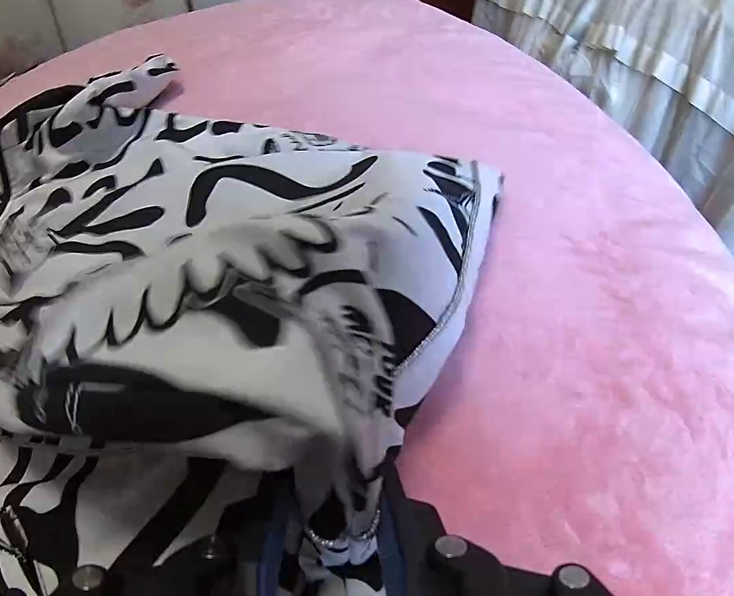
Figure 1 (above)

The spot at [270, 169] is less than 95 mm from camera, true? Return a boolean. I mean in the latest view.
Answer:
false
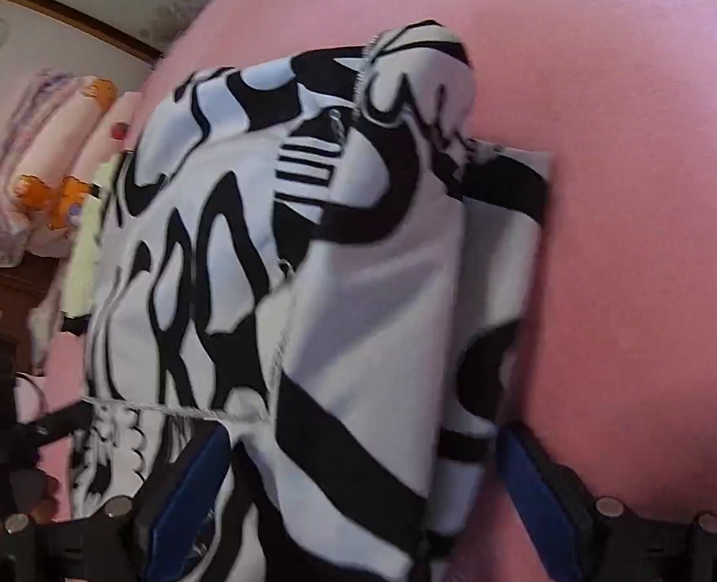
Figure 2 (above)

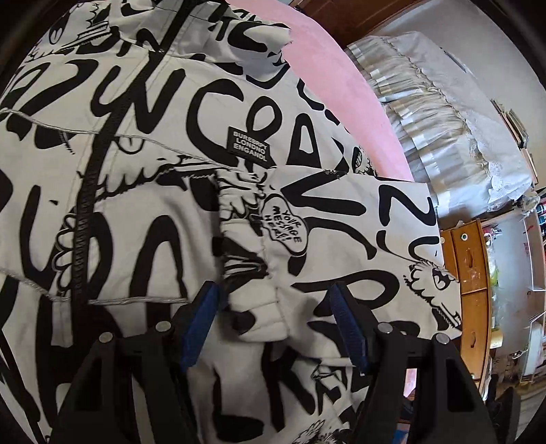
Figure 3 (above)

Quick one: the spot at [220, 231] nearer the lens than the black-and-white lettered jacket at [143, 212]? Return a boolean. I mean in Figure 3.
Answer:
false
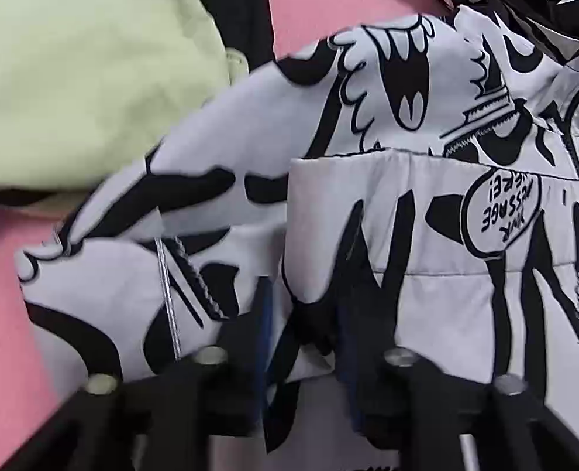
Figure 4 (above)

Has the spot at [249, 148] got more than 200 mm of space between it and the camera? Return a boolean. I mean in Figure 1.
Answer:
true
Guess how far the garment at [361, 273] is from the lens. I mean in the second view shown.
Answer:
Around 80 mm.
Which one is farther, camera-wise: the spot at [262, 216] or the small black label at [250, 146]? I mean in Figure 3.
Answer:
Looks like the small black label at [250, 146].
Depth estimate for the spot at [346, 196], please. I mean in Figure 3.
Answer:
Roughly 212 mm from the viewpoint.
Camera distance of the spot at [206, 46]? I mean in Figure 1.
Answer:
The depth is 578 mm.
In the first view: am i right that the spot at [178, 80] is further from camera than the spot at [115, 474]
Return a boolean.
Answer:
true
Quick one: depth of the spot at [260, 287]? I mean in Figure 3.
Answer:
119 mm.
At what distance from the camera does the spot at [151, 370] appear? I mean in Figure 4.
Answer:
Estimated at 121 mm.
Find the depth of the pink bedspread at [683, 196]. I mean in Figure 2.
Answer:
Approximately 72 mm.
